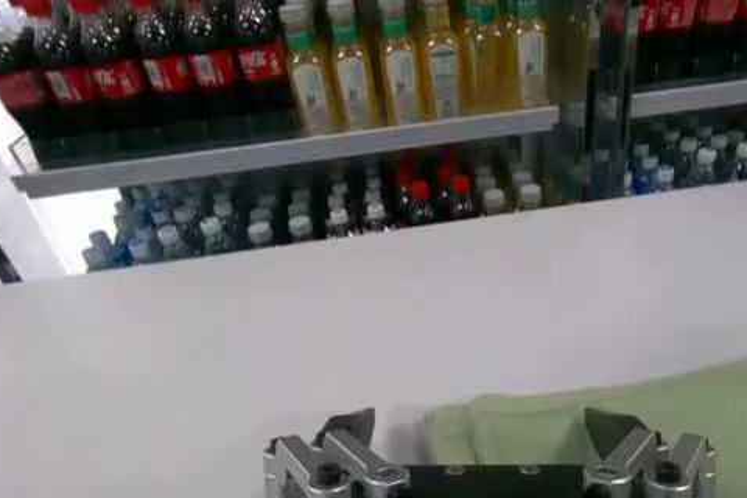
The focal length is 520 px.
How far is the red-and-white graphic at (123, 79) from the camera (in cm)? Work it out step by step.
Actual span: about 6.9 cm
Edge pixels: (97, 84), (143, 76)
Span in the image = sqrt((143 - 97)^2 + (84 - 76)^2) = 47 px
Depth = focal length * actual span / span in the image = 520 * 6.9 / 47 = 76.3 cm
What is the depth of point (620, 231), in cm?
37.0
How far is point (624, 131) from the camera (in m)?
0.819
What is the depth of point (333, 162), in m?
1.119
